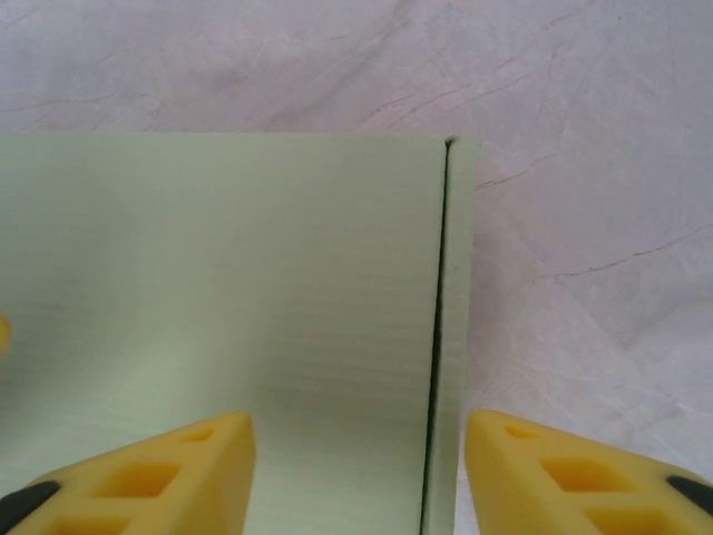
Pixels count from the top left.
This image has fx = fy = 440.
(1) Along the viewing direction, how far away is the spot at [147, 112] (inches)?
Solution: 6.3 inches
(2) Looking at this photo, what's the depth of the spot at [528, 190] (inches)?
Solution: 5.2 inches
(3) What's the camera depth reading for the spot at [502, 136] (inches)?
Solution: 5.3 inches
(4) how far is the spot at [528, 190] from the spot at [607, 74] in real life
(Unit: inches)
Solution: 1.6 inches
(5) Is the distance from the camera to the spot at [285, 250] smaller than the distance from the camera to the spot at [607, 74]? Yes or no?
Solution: yes
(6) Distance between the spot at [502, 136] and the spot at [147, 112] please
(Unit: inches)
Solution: 5.0 inches
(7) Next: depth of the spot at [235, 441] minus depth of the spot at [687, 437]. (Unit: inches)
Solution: -1.7 inches
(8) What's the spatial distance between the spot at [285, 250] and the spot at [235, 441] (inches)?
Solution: 1.6 inches
